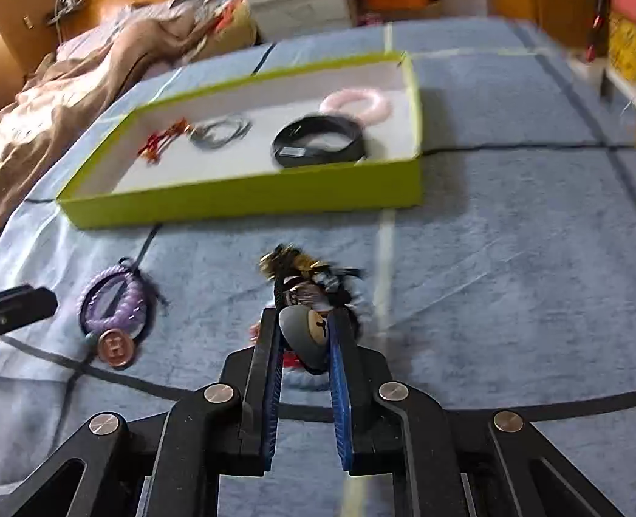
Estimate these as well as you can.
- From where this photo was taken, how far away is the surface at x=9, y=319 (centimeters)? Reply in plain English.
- The distance between the lens and the surface at x=9, y=319 is 14.7 cm.
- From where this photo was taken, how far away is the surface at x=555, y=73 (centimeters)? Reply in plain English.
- The distance between the lens and the surface at x=555, y=73 is 25.3 cm.
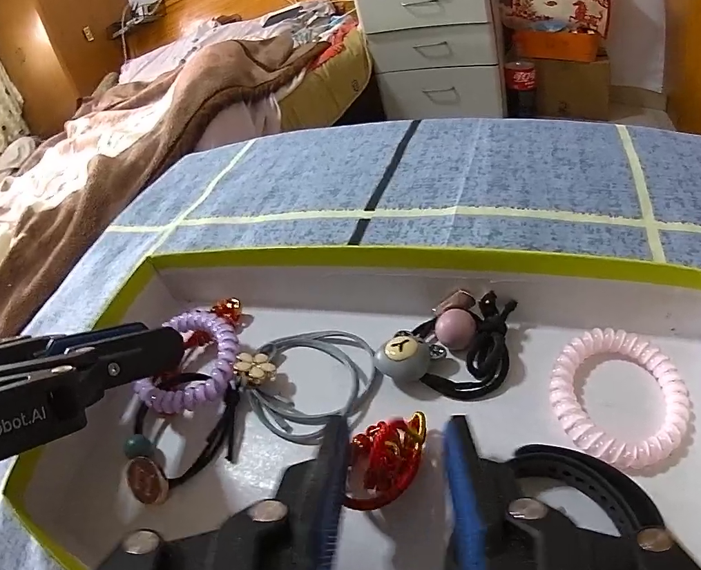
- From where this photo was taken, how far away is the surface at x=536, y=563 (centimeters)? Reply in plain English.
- The distance between the lens and the surface at x=536, y=563 is 5.6 cm.
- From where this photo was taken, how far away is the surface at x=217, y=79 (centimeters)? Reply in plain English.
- The distance between the lens and the surface at x=217, y=79 is 75.1 cm.
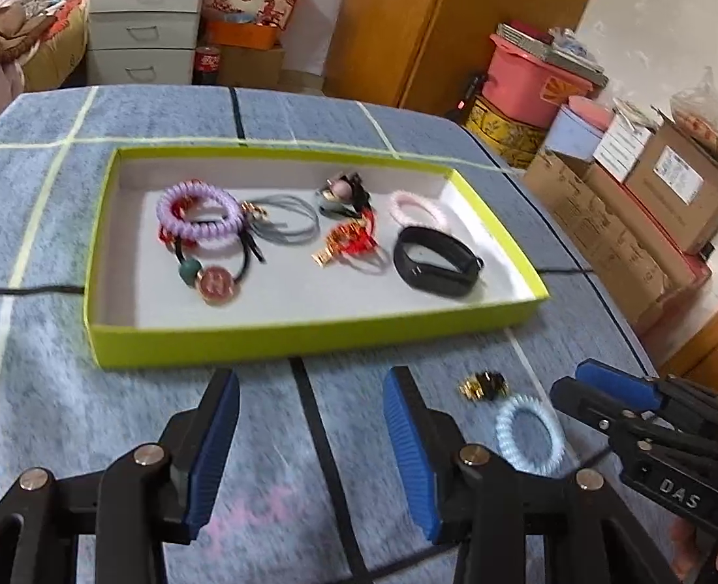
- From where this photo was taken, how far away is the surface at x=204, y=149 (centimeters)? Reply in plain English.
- The distance between the lens and the surface at x=204, y=149 is 24.7 cm.
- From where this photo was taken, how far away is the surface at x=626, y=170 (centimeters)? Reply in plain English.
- The distance between the lens and the surface at x=626, y=170 is 80.1 cm.
